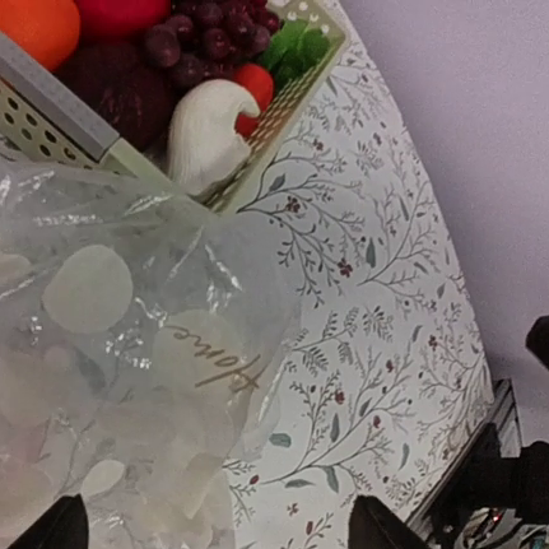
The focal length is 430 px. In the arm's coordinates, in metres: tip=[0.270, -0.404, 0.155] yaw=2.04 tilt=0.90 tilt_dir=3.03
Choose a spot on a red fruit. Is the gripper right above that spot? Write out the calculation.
Red fruit: at (110, 19)
Going straight down, the gripper lands at: (59, 458)
Error right in the image: about -0.016 m, after correcting for the viewing angle (in raw pixels, the point is right of the landing spot)
Error up in the image: about 0.253 m
Image right, in the arm's axes = (cos(yaw), sin(yaw)) = (cos(2.04), sin(2.04)) = (-0.452, 0.892)
Image up, in the arm's axes = (-sin(yaw), cos(yaw)) = (-0.892, -0.452)
Move = error right * image right + error up * image up = -0.016 * (-0.452, 0.892) + 0.253 * (-0.892, -0.452) = (-0.218, -0.129) m
Target = tip + move = (0.270, -0.404) + (-0.218, -0.129) = (0.052, -0.533) m
Distance to move = sqrt((-0.218)^2 + (-0.129)^2) = 0.253 m
Lined up (within 0.02 m)? 0.253 >= 0.02, so no
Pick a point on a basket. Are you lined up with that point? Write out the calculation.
Basket: at (59, 117)
Going straight down, the gripper lands at: (59, 458)
Error right in the image: about -0.034 m
Error up in the image: about 0.151 m
Image right, in the arm's axes = (cos(yaw), sin(yaw)) = (cos(2.04), sin(2.04)) = (-0.452, 0.892)
Image up, in the arm's axes = (-sin(yaw), cos(yaw)) = (-0.892, -0.452)
Move = error right * image right + error up * image up = -0.034 * (-0.452, 0.892) + 0.151 * (-0.892, -0.452) = (-0.119, -0.099) m
Target = tip + move = (0.270, -0.404) + (-0.119, -0.099) = (0.151, -0.503) m
Distance to move = sqrt((-0.119)^2 + (-0.099)^2) = 0.155 m
Lined up (within 0.02 m)? 0.155 >= 0.02, so no
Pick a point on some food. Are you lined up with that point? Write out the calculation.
Food: at (205, 114)
Going straight down, the gripper lands at: (59, 458)
Error right in the image: about 0.046 m
Error up in the image: about 0.188 m
Image right, in the arm's axes = (cos(yaw), sin(yaw)) = (cos(2.04), sin(2.04)) = (-0.452, 0.892)
Image up, in the arm's axes = (-sin(yaw), cos(yaw)) = (-0.892, -0.452)
Move = error right * image right + error up * image up = 0.046 * (-0.452, 0.892) + 0.188 * (-0.892, -0.452) = (-0.188, -0.044) m
Target = tip + move = (0.270, -0.404) + (-0.188, -0.044) = (0.082, -0.448) m
Distance to move = sqrt((-0.188)^2 + (-0.044)^2) = 0.193 m
Lined up (within 0.02 m)? 0.193 >= 0.02, so no
